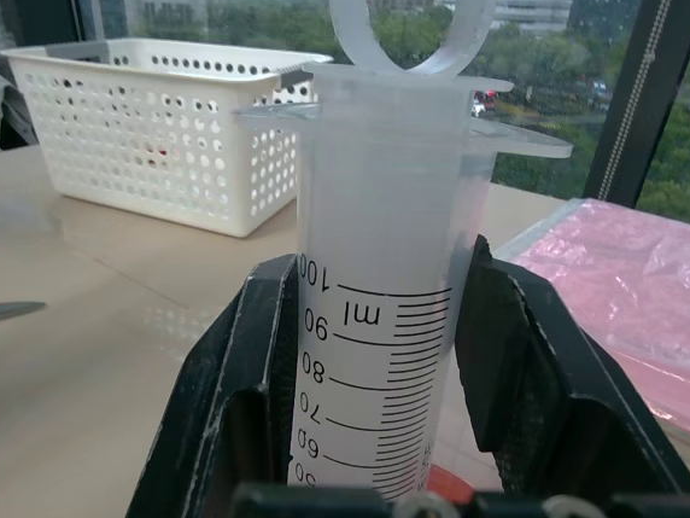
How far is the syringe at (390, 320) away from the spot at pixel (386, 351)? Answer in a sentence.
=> A string stretched from the syringe at (390, 320) to the spot at pixel (386, 351) would measure 0.6 cm.
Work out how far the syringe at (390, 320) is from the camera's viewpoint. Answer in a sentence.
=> From the lens, the syringe at (390, 320) is about 8.4 cm away.
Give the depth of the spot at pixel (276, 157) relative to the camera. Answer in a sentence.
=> The distance between the camera and the spot at pixel (276, 157) comes out to 39.0 cm.
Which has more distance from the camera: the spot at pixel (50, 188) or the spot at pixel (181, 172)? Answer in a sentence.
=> Of the spot at pixel (181, 172) and the spot at pixel (50, 188), the more distant from the viewpoint is the spot at pixel (50, 188).
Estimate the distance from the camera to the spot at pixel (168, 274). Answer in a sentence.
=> The depth at the spot at pixel (168, 274) is 33.5 cm.
